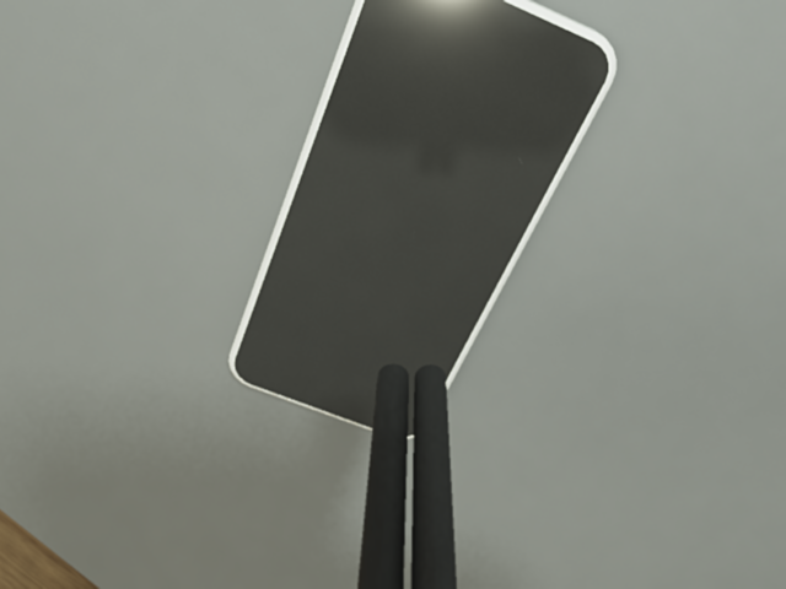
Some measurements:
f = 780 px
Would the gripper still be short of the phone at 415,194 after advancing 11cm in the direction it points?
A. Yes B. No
B.

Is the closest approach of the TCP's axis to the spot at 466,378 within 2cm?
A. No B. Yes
A.

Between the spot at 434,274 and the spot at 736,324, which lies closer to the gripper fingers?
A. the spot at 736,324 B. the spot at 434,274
B.

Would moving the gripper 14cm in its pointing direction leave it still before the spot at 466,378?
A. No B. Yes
A.

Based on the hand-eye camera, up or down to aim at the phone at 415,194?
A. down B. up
B.

